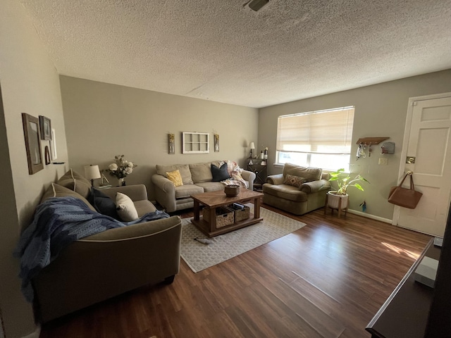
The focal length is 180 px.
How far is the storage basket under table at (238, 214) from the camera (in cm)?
298.0
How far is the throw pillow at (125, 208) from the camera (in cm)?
185.2
